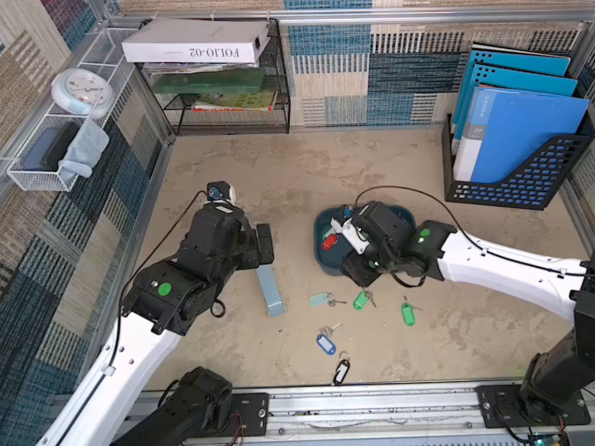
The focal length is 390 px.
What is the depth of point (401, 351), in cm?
82.8
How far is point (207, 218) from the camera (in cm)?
50.5
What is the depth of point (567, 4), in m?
0.961
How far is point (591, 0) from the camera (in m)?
0.956
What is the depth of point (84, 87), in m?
0.764
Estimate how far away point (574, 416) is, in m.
0.742
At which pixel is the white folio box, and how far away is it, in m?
(210, 39), 0.832 m
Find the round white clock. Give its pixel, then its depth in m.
(82, 91), 0.763 m
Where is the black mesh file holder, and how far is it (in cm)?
(531, 186), 97.4 cm
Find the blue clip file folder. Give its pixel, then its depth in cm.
(506, 128), 89.1 cm
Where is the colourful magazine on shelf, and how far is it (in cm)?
(239, 100), 102.2 cm
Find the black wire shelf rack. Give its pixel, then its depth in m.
(196, 98), 1.043 m
